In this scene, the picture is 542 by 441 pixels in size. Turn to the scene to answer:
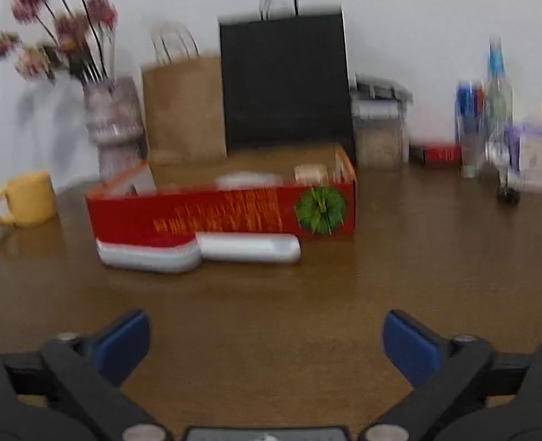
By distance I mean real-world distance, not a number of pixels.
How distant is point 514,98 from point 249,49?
60.8 centimetres

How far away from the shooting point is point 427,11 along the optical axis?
78.2cm

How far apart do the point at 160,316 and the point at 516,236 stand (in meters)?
0.401

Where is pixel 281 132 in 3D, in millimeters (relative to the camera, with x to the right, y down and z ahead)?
(20, -175, 817)

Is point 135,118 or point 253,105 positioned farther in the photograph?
point 135,118

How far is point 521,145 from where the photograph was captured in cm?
58.4

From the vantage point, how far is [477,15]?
0.762 metres

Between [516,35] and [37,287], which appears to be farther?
[516,35]

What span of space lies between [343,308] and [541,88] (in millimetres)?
823

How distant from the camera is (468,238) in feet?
1.457

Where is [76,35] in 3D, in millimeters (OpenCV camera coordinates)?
(-401, -382, 728)

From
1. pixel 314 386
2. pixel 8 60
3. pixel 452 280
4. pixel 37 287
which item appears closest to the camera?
pixel 314 386

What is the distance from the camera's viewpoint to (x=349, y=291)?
363mm

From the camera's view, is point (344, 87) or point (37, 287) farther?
point (344, 87)

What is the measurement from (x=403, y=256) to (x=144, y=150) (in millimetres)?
725

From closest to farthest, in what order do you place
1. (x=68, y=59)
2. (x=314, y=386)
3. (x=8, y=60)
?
(x=314, y=386) < (x=68, y=59) < (x=8, y=60)

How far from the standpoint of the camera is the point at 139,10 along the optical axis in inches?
34.53

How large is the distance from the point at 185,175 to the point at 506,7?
2.608 ft

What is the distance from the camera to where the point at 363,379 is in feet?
0.824

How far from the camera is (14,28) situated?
93.2 centimetres

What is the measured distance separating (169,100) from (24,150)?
53.0 cm

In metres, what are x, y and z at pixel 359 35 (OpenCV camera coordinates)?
(0.195, -0.403, 0.828)

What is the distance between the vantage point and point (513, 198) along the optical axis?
1.770 feet
